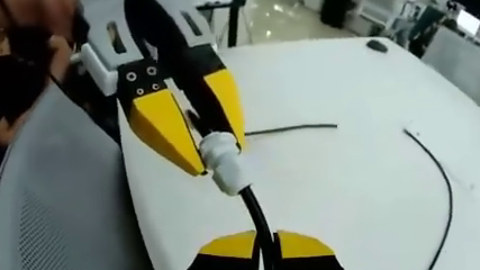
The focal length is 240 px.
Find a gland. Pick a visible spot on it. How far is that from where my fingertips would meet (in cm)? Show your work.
Where the fingertips would meet: pixel (265, 225), depth ≈ 12.5 cm
Gland: pixel (223, 161), depth ≈ 11.5 cm
Ahead = object depth - fingertip depth = 11.5 - 12.5 = -1.0 cm
Right of the fingertips ≈ -2.1 cm
Down from the fingertips ≈ -4.0 cm
Distance = √(ahead² + right² + down²) = √((-1.0)² + (-2.1)² + (-4.0)²) = 4.6 cm
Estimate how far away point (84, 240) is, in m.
0.19
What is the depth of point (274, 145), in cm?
41.4
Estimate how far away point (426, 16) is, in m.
1.95
